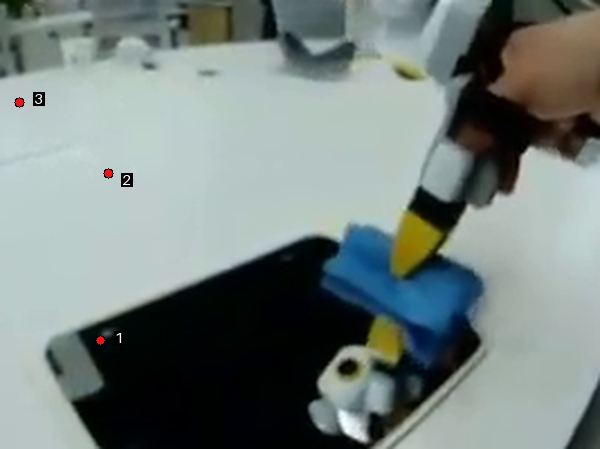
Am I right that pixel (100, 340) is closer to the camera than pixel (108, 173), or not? yes
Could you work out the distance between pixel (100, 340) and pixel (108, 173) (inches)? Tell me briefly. The real-world distance between pixel (100, 340) and pixel (108, 173) is approximately 10.3 in.
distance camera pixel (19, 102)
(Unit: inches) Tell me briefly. Looking through the camera, pixel (19, 102) is about 29.2 in away.
